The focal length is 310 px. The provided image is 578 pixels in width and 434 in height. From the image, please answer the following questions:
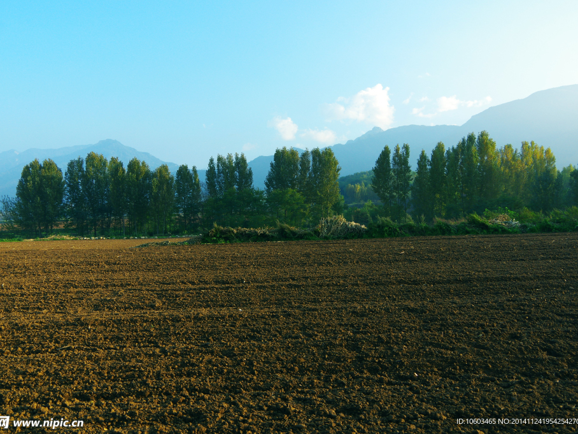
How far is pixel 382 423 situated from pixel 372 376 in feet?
2.28

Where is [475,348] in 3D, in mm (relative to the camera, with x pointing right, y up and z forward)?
(2396, -1695, 4128)

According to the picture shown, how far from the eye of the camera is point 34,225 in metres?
51.4

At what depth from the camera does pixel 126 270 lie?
894cm

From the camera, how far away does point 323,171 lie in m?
55.9

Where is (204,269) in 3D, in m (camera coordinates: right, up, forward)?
(-2.47, -1.54, 8.95)

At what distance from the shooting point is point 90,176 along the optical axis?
56.1m

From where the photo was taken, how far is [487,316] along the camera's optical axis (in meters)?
5.19

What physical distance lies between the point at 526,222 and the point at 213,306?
71.0 ft

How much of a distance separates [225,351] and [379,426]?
81.0 inches

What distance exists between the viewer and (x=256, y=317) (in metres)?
5.23

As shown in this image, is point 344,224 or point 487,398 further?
point 344,224

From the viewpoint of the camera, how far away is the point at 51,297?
6319 millimetres

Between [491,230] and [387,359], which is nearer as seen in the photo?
[387,359]

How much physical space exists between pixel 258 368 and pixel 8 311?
17.1ft

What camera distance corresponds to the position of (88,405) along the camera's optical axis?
3.02 metres

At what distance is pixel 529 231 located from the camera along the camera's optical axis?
715 inches

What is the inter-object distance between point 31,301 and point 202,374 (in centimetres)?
492

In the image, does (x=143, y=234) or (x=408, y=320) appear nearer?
(x=408, y=320)

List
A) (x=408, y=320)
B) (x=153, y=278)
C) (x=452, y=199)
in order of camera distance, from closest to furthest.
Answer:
(x=408, y=320) → (x=153, y=278) → (x=452, y=199)

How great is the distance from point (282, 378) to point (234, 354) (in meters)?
0.80

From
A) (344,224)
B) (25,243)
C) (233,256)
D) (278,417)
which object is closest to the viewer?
(278,417)

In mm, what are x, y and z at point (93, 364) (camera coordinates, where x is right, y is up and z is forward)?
(-2418, -1814, 3721)
